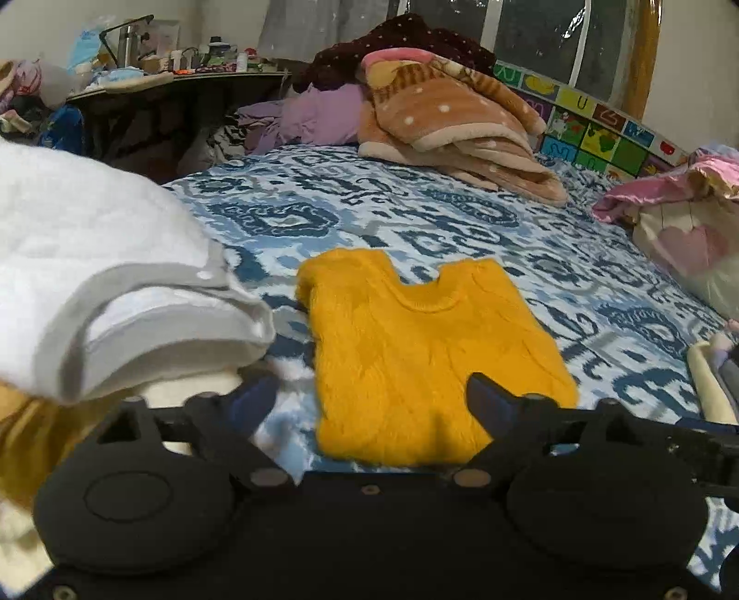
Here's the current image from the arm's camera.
With the folded yellow knit sweater at [425, 351] set to zero depth, the cluttered desk at [176, 79] sits at 0.503 meters.
Of the blue patterned bed cover at [416, 217] and the spot at pixel [505, 367], nearest the camera position is the spot at pixel [505, 367].
The orange dotted blanket at [457, 125] appears at a camera distance of 0.696 meters.
The camera depth at the spot at pixel [180, 415] is 0.081 meters.
The segment joining the cluttered desk at [176, 79] and the folded yellow knit sweater at [425, 351] has a length of 1.029 meters.
The spot at pixel [128, 119] is at a depth of 0.748 meters.
The spot at pixel [543, 250] sits 0.550 meters from the camera.
